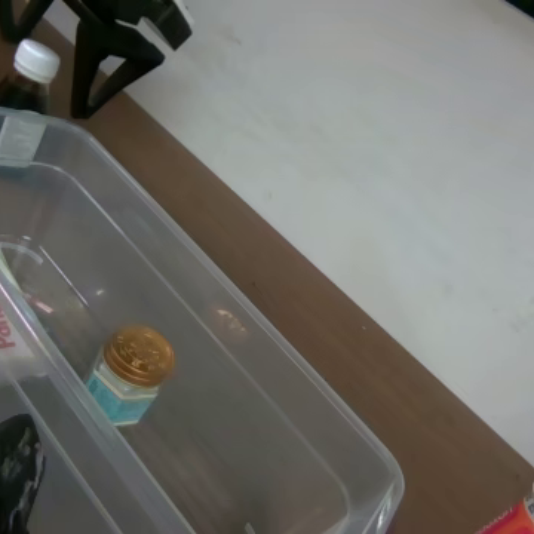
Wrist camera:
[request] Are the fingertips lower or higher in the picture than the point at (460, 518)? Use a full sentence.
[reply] The fingertips are higher in the picture.
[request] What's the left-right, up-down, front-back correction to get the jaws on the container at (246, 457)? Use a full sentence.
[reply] Head 0.018 metres to the left, 0.163 metres down and 0.152 metres forward.
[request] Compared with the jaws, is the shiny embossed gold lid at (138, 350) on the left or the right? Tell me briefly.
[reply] Left.
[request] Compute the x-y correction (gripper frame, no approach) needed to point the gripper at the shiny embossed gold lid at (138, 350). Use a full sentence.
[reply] It's 0.079 metres to the left and 0.089 metres down in the gripper's frame.
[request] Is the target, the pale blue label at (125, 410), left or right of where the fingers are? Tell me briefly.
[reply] Left, that's it.
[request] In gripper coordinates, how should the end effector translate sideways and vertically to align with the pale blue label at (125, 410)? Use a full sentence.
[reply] The gripper should go 0.088 metres to the left and 0.122 metres down.
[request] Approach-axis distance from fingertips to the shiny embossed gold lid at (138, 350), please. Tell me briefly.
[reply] 0.160 metres along the approach axis.
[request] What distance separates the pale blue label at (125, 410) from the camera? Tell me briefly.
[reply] That's 0.281 metres.
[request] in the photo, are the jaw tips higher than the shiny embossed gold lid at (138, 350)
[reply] No.
